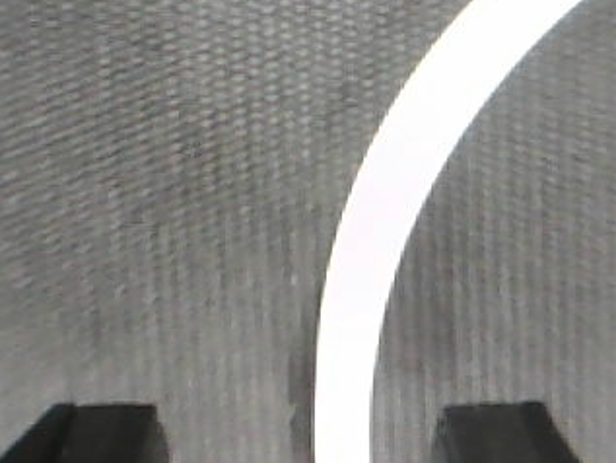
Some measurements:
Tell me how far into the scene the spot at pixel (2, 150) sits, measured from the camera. 132 mm
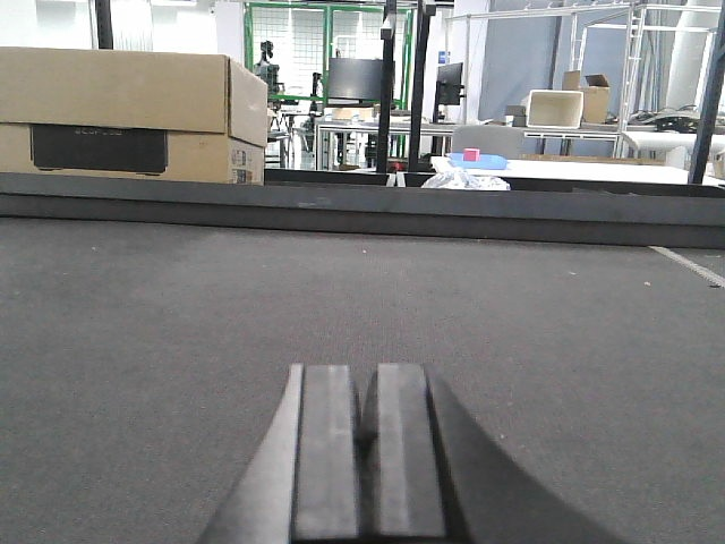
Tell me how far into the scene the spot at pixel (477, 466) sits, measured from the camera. 83 mm
